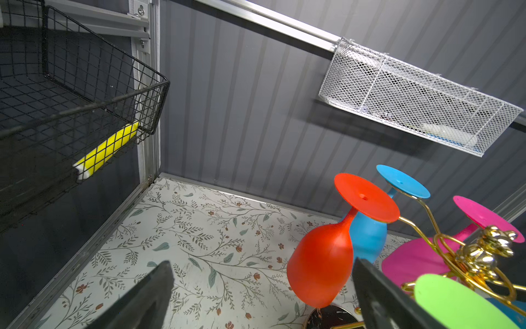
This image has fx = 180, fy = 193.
Q1. Which of the yellow marker at 88,165 and the rack at 61,58 has the smaller distance to the fingertips?
A1. The yellow marker

